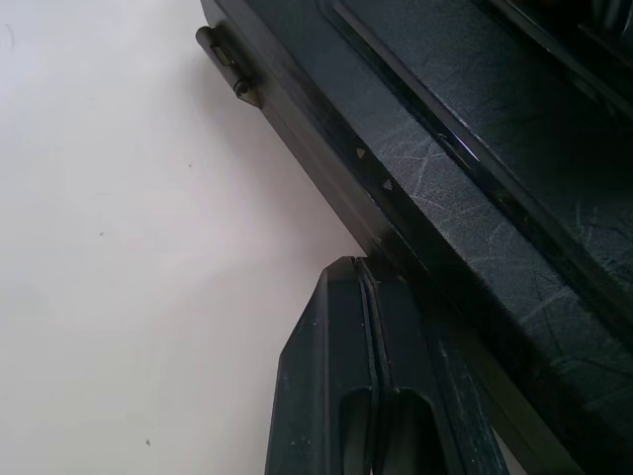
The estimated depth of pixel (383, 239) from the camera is 0.083 m.
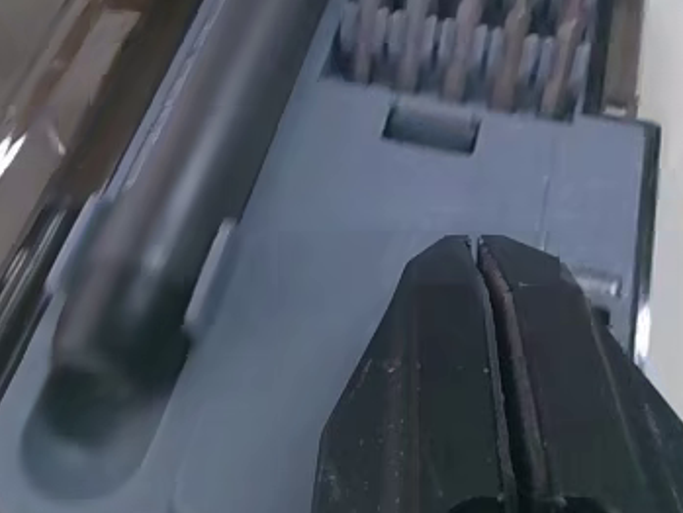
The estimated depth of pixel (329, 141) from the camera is 0.113 m.
